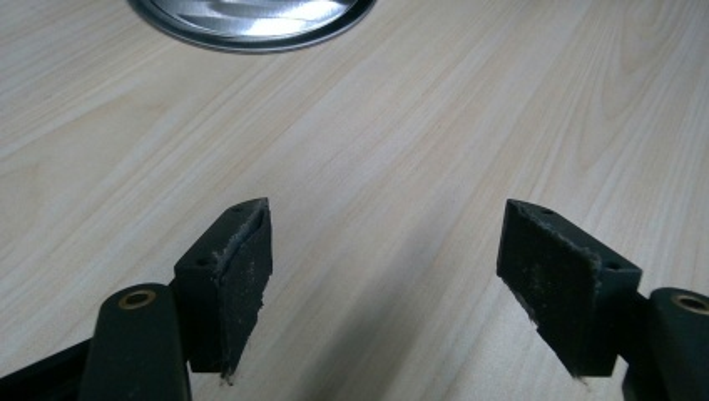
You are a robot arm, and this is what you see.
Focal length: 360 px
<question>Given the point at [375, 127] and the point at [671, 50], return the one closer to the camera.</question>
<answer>the point at [375, 127]</answer>
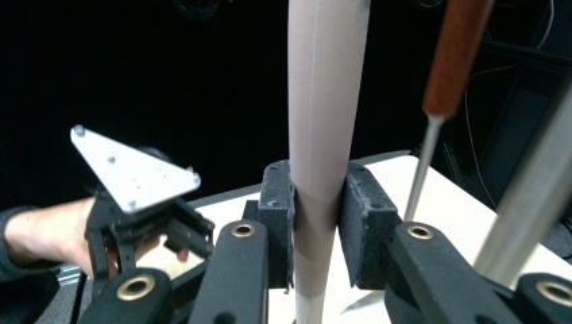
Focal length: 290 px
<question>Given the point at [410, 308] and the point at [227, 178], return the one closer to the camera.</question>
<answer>the point at [410, 308]</answer>
